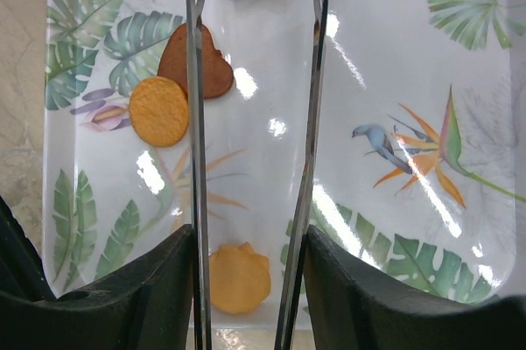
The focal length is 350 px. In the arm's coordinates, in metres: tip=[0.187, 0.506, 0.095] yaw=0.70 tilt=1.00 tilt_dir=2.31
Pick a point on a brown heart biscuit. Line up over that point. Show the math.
Brown heart biscuit: pixel (217, 73)
Where the gripper would land: (256, 232)
Offset right in the picture ≈ -0.024 m
Offset up in the picture ≈ 0.099 m
Picture right, in the arm's axes = (cos(yaw), sin(yaw)) = (cos(0.70), sin(0.70)) = (0.765, 0.644)
Picture up, in the arm's axes = (-sin(yaw), cos(yaw)) = (-0.644, 0.765)
Move = offset right × picture right + offset up × picture up = -0.024 × (0.765, 0.644) + 0.099 × (-0.644, 0.765) = (-0.082, 0.060) m
Goal = tip + move = (0.187, 0.506) + (-0.082, 0.060) = (0.105, 0.566) m
Length of the move = √((-0.082)² + 0.060²) = 0.102 m
Already lined up (within 0.02 m)? 0.102 ≥ 0.02, so no
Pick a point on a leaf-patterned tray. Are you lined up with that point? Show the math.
Leaf-patterned tray: pixel (419, 190)
Where the gripper would land: (256, 232)
Offset right in the picture ≈ 0.102 m
Offset up in the picture ≈ 0.026 m
Picture right, in the arm's axes = (cos(yaw), sin(yaw)) = (cos(0.70), sin(0.70)) = (0.765, 0.644)
Picture up, in the arm's axes = (-sin(yaw), cos(yaw)) = (-0.644, 0.765)
Move = offset right × picture right + offset up × picture up = 0.102 × (0.765, 0.644) + 0.026 × (-0.644, 0.765) = (0.061, 0.086) m
Goal = tip + move = (0.187, 0.506) + (0.061, 0.086) = (0.248, 0.592) m
Length of the move = √(0.061² + 0.086²) = 0.105 m
Lined up (within 0.02 m)? 0.105 ≥ 0.02, so no
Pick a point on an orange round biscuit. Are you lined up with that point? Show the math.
Orange round biscuit: pixel (159, 115)
Where the gripper would land: (256, 232)
Offset right in the picture ≈ -0.060 m
Offset up in the picture ≈ 0.073 m
Picture right, in the arm's axes = (cos(yaw), sin(yaw)) = (cos(0.70), sin(0.70)) = (0.765, 0.644)
Picture up, in the arm's axes = (-sin(yaw), cos(yaw)) = (-0.644, 0.765)
Move = offset right × picture right + offset up × picture up = -0.060 × (0.765, 0.644) + 0.073 × (-0.644, 0.765) = (-0.093, 0.017) m
Goal = tip + move = (0.187, 0.506) + (-0.093, 0.017) = (0.094, 0.523) m
Length of the move = √((-0.093)² + 0.017²) = 0.095 m
Lined up (within 0.02 m)? 0.095 ≥ 0.02, so no
